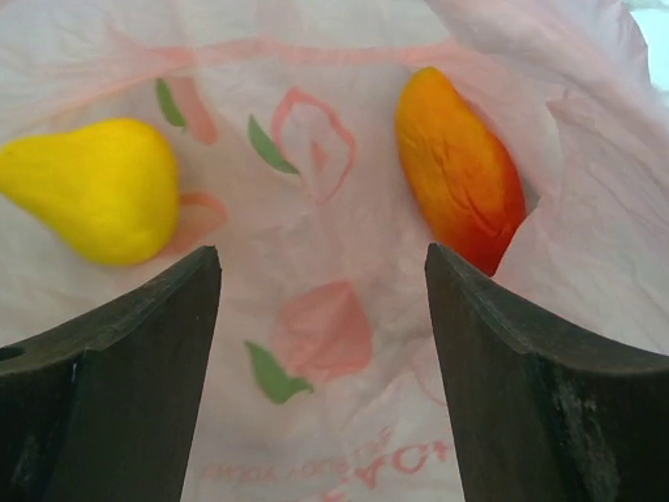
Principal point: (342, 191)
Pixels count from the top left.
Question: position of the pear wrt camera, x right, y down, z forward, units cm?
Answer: -11.5, -0.5, 24.1

